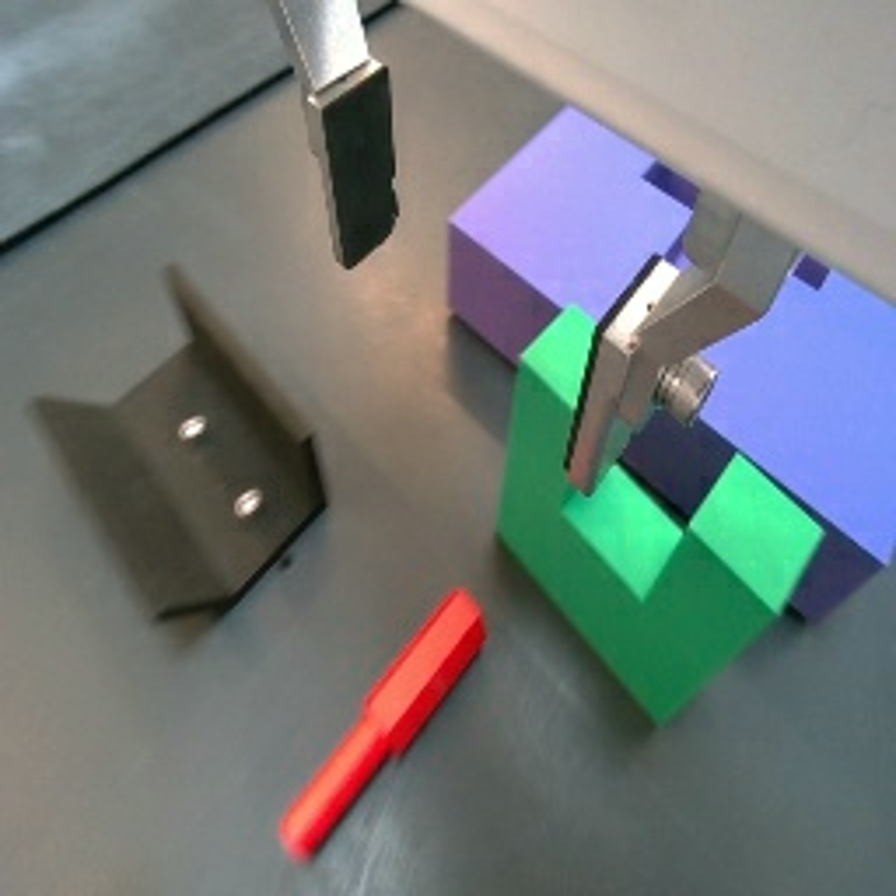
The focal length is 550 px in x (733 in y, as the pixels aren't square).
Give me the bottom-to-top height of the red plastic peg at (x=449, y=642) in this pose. It stands 2cm high.
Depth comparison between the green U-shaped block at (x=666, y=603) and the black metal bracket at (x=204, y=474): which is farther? The black metal bracket, it's more distant.
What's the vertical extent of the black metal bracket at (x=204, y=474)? It's 5cm tall.
